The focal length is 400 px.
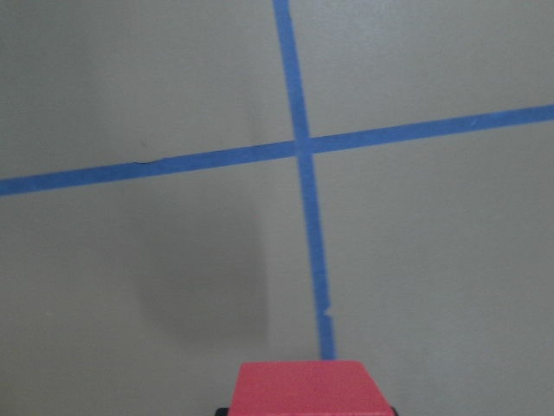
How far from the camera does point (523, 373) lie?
25.6 cm

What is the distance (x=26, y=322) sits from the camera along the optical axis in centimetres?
24.5

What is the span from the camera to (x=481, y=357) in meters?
0.255

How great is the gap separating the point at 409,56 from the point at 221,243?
0.167 meters

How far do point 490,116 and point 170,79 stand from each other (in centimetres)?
20.3

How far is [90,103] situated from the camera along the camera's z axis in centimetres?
24.7

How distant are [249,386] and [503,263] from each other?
0.188 metres

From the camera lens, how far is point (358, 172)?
253mm

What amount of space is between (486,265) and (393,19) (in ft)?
0.547

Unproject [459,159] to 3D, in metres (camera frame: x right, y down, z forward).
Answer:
(0.116, -0.032, 0.255)

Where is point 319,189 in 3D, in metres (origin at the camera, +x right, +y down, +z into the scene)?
(0.027, -0.013, 0.252)

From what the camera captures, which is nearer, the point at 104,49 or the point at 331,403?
the point at 331,403

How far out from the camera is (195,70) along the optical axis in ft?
0.816

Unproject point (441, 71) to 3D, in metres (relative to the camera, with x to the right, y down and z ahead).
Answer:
(0.105, -0.088, 0.255)

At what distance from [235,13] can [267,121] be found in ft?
0.230

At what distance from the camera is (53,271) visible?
9.67 inches

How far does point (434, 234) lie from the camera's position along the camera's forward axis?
25.4 cm

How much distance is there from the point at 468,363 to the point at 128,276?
221 mm

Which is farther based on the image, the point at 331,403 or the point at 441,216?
the point at 441,216

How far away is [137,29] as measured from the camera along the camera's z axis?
0.248 metres
